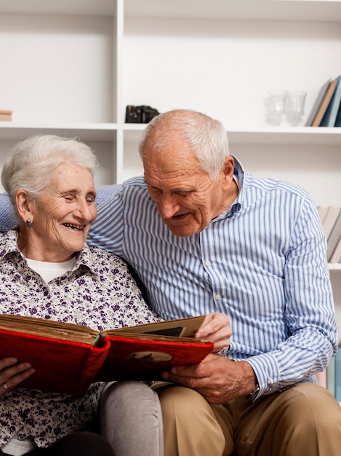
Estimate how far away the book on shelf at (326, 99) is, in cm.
259.6
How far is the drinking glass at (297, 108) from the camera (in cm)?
266.2
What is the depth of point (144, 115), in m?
2.529
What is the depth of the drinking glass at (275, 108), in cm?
268.4
